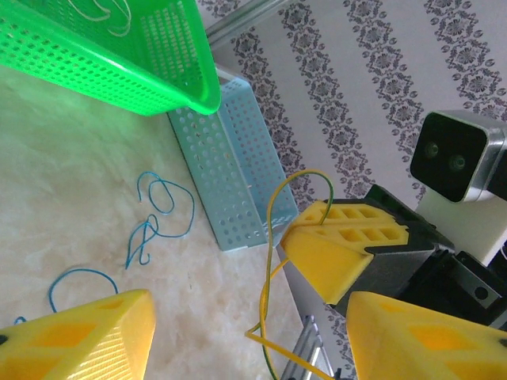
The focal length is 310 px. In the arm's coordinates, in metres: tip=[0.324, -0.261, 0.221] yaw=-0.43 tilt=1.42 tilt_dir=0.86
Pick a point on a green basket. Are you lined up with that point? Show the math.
Green basket: pixel (123, 73)
Where the gripper would land, going straight down: left of the picture
Error right in the picture ≈ -0.035 m, after correcting for the viewing angle (in raw pixels, the point is right of the landing spot)
Error up in the picture ≈ 0.215 m
Picture right, in the arm's axes = (cos(yaw), sin(yaw)) = (cos(-0.43), sin(-0.43)) = (0.909, -0.417)
Picture up, in the arm's axes = (-sin(yaw), cos(yaw)) = (0.417, 0.909)
Move = error right · picture right + error up · picture up = -0.035 · (0.909, -0.417) + 0.215 · (0.417, 0.909) = (0.058, 0.210) m
Goal = tip + move = (0.324, -0.261) + (0.058, 0.210) = (0.382, -0.051) m
Distance to move = √(0.058² + 0.210²) = 0.218 m
Lined up (within 0.02 m)? 0.218 ≥ 0.02, so no
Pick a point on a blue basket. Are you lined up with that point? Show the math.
Blue basket: pixel (230, 153)
Where the gripper would land, going straight down: left of the picture
Error right in the picture ≈ 0.140 m
Error up in the picture ≈ 0.309 m
Picture right, in the arm's axes = (cos(yaw), sin(yaw)) = (cos(-0.43), sin(-0.43)) = (0.909, -0.417)
Picture up, in the arm's axes = (-sin(yaw), cos(yaw)) = (0.417, 0.909)
Move = error right · picture right + error up · picture up = 0.140 · (0.909, -0.417) + 0.309 · (0.417, 0.909) = (0.256, 0.223) m
Goal = tip + move = (0.324, -0.261) + (0.256, 0.223) = (0.580, -0.038) m
Distance to move = √(0.256² + 0.223²) = 0.340 m
Lined up (within 0.02 m)? 0.340 ≥ 0.02, so no
